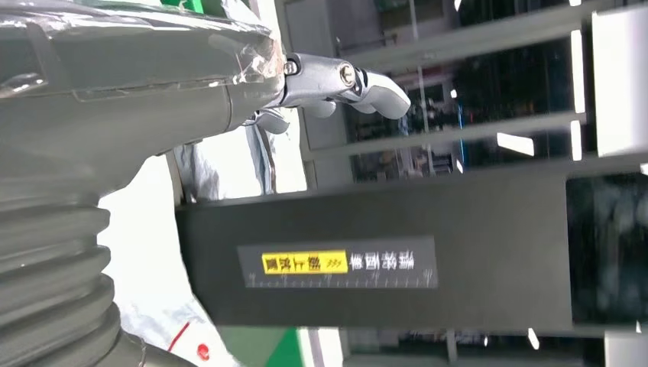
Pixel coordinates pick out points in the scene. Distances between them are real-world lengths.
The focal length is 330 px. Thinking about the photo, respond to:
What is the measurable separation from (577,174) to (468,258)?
0.107m

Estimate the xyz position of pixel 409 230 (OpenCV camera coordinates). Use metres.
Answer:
(0.077, 0.041, 0.300)

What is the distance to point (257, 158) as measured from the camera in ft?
1.749

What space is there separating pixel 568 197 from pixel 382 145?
94.65 inches

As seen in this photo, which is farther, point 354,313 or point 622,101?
point 622,101

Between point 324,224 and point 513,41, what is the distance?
2.269 m

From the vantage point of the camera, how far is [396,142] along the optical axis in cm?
256.3

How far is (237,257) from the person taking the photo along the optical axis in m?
0.367

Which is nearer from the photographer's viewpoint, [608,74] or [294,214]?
[294,214]

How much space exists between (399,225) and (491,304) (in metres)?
0.108

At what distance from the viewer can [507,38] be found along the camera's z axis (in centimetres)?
201.8

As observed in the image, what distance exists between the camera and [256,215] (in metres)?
0.347

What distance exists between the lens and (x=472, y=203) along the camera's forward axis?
27.8 centimetres

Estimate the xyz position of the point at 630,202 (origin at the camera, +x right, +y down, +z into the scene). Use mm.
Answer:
(230, 12, 244)

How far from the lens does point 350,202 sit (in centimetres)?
31.2

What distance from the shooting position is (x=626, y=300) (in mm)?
260

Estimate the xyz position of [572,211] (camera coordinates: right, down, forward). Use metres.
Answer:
(0.196, 0.020, 0.257)

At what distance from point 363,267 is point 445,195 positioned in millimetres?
106

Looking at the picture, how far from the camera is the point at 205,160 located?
0.432 m

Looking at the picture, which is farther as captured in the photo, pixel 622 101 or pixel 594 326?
pixel 622 101

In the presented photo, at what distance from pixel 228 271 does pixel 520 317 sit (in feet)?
0.976
